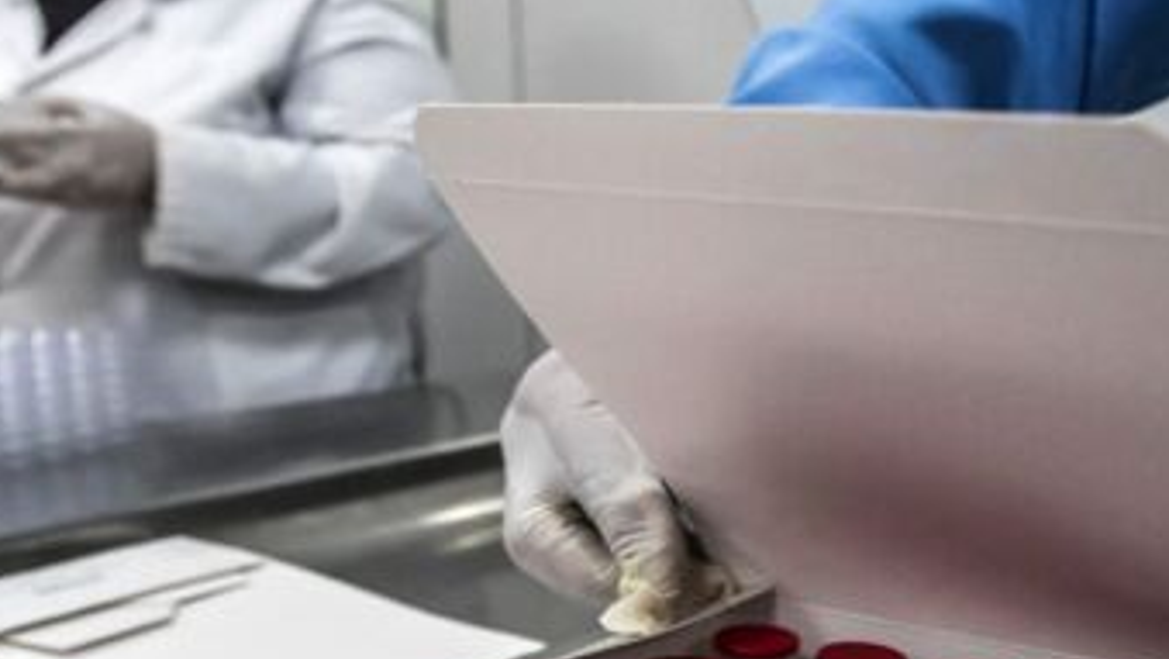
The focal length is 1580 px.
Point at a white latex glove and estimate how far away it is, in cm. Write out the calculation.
Location: (594, 508)
Edges: (518, 384), (670, 622)
Size in pixels = sqrt((670 - 518)^2 + (622 - 384)^2) = 282 px
Real size ≈ 5.9 cm
Depth = focal length * real size / size in pixels = 1580 * 5.9 / 282 = 33.1 cm
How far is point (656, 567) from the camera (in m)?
0.305
